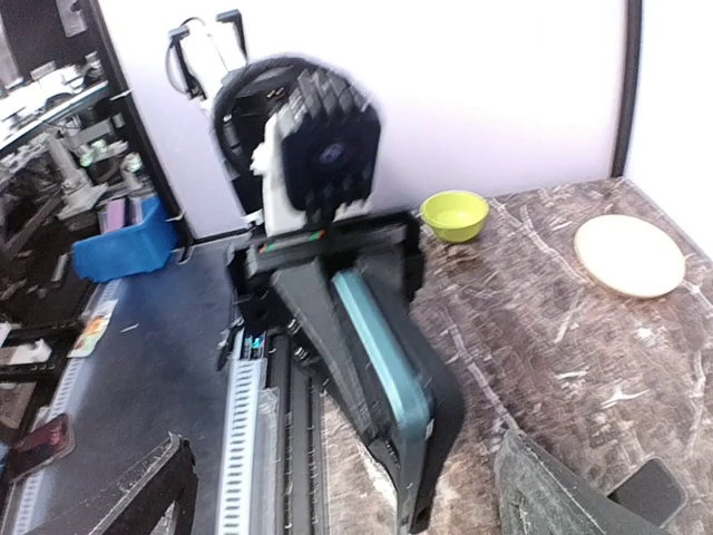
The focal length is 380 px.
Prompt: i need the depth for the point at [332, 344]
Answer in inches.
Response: 5.7 in or so.

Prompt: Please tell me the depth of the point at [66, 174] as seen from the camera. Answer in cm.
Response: About 98.9 cm.

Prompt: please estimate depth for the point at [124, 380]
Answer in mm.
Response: 532 mm, roughly.

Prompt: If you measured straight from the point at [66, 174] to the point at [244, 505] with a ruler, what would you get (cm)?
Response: Just about 116.2 cm.

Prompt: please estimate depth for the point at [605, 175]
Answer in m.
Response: Close to 0.768 m.

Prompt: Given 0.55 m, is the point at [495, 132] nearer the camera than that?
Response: no

